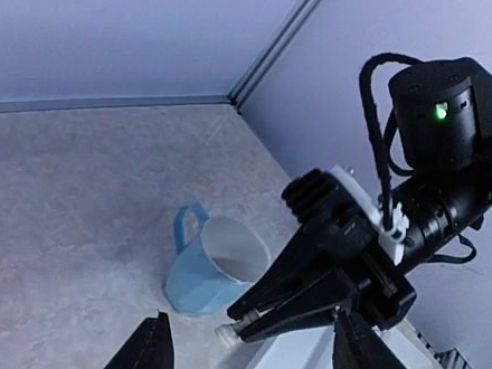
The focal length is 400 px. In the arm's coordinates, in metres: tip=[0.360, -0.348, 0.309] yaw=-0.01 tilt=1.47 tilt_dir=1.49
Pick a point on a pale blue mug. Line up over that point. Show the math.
Pale blue mug: pixel (213, 282)
Going straight down, the gripper lands: below the image
Error right in the image ≈ 0.093 m
Error up in the image ≈ 0.178 m
Image right, in the arm's axes = (cos(yaw), sin(yaw)) = (cos(-0.01), sin(-0.01)) = (1.000, -0.010)
Image up, in the arm's axes = (-sin(yaw), cos(yaw)) = (0.010, 1.000)
Move = error right × image right + error up × image up = 0.093 × (1.000, -0.010) + 0.178 × (0.010, 1.000) = (0.095, 0.177) m
New position = tip + move = (0.360, -0.348) + (0.095, 0.177) = (0.455, -0.171) m
Length of the move = √(0.095² + 0.177²) = 0.201 m
Lined up before moving (within 0.02 m)? 0.201 ≥ 0.02, so no
